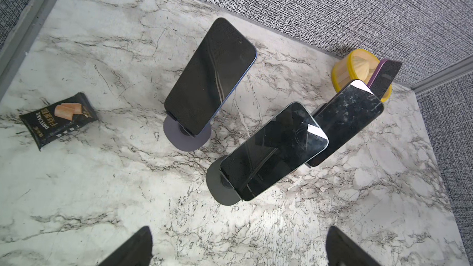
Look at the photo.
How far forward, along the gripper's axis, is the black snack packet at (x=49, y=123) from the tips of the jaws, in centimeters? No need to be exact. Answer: 16 cm
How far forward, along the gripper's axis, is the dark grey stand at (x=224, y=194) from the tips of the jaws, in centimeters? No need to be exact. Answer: 17 cm
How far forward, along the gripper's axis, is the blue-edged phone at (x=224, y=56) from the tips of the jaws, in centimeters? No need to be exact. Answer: 19 cm
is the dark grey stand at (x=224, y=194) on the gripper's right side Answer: no
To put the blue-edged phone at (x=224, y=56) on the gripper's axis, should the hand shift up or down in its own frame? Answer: up
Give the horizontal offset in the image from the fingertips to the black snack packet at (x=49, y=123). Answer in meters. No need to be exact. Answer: left: 0.26 m
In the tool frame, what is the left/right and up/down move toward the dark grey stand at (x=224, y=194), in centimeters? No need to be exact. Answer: left: 2 cm, down: 14 cm
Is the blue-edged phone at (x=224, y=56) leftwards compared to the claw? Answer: yes
